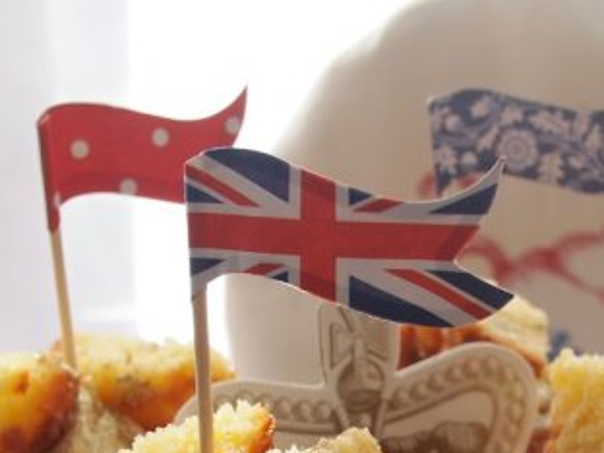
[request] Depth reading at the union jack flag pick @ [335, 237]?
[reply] 32.1 cm.
